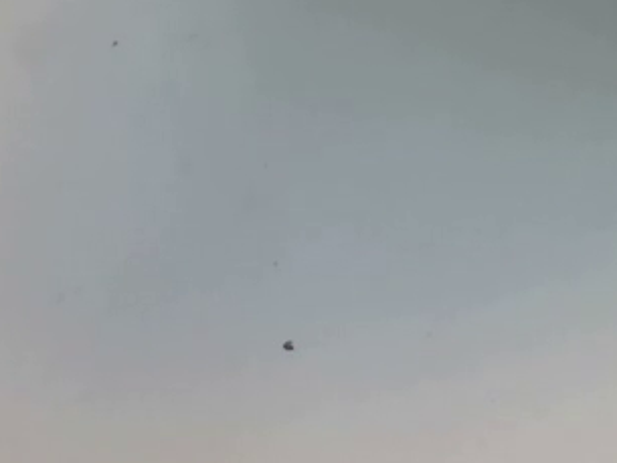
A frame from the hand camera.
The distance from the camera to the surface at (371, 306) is 28.9 centimeters.
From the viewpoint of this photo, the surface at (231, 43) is 36.9 centimeters away.
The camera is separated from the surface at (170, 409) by 28.2 centimeters.
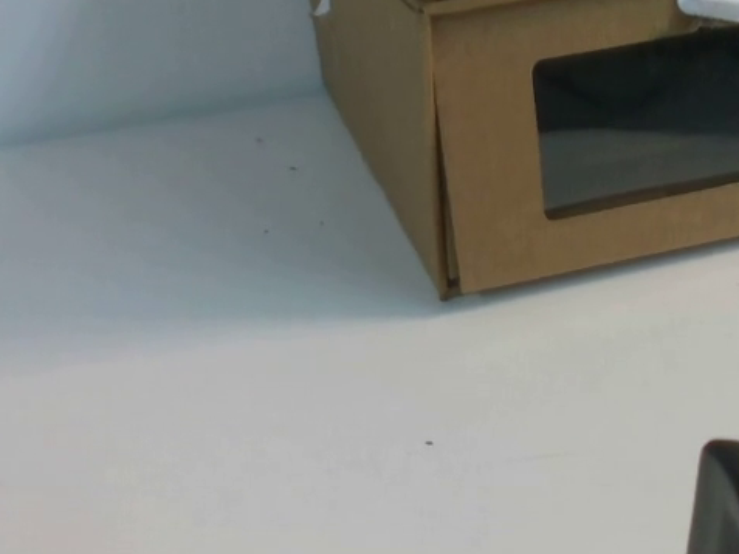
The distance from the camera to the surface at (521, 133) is 38.8 centimeters.
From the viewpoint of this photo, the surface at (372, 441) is 35.5 centimeters away.
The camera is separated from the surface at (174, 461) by 35.7 centimeters.
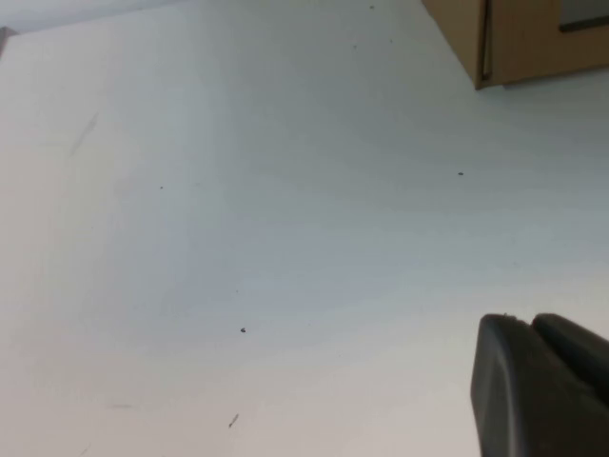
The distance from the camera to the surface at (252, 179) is 36.9 centimeters.
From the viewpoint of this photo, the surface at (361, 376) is 25.4 centimeters away.
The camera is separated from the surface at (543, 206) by 31.0 centimeters.
